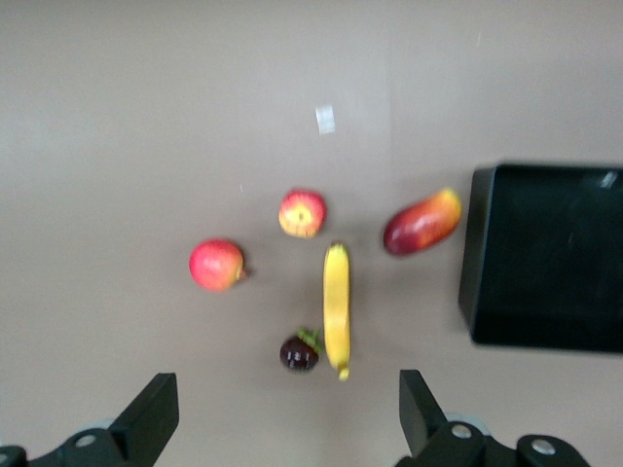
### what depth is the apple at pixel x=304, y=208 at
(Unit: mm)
509 millimetres

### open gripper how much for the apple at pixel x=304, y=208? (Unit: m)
0.061 metres

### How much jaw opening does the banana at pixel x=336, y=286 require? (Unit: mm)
38 millimetres

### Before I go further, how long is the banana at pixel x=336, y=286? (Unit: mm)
186 millimetres

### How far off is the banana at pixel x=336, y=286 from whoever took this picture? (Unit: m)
0.556 metres

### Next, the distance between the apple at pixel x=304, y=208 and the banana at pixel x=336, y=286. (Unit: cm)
12.9 centimetres

